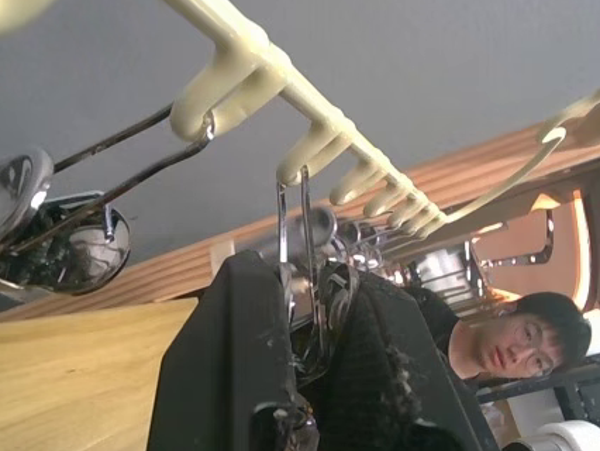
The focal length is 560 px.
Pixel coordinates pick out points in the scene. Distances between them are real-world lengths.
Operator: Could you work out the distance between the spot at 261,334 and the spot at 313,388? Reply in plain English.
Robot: ~1.9 cm
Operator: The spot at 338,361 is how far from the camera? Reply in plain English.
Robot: The spot at 338,361 sits about 8.0 cm away.
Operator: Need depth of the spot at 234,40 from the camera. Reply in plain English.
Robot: Around 9.5 cm.
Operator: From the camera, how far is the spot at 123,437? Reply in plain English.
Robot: The spot at 123,437 sits about 38.2 cm away.
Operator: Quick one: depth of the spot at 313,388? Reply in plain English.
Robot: The camera is 8.3 cm from the spot at 313,388.
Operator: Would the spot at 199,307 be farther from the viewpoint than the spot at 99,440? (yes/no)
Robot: No.
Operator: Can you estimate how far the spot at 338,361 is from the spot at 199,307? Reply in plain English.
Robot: Roughly 2.2 cm.
